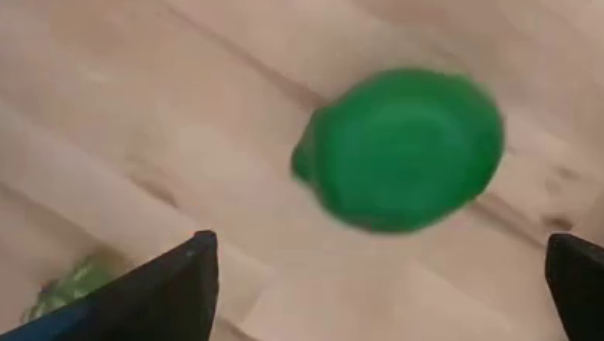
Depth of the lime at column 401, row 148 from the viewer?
7.2 inches or so.
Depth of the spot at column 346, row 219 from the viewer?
8.0 inches or so.
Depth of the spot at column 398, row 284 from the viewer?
10.5 inches or so.
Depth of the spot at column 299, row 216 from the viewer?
10.4 inches or so.
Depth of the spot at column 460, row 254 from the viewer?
10.1 inches or so.
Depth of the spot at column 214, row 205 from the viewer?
10.7 inches or so.
